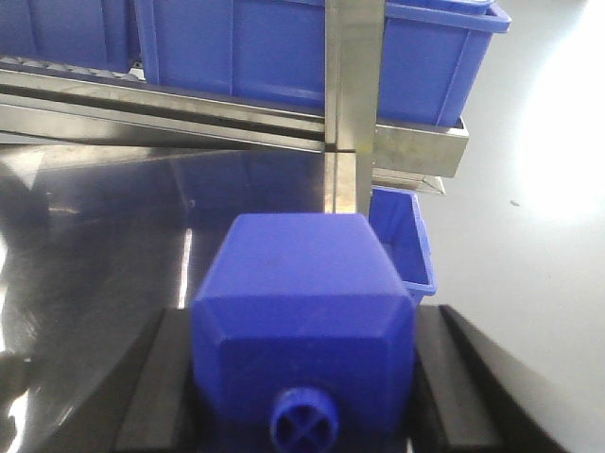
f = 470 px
The spot at pixel (x=318, y=412) — depth? Report lengths in inches. Digits only.

2.9

The spot at pixel (x=18, y=174) — depth? Report lengths in inches. Digits only.

22.7

The spot at pixel (x=491, y=142) — depth? Report lengths in inches. Digits only.

92.3

The spot at pixel (x=119, y=252) — depth? Report lengths in inches. Digits only.

18.0

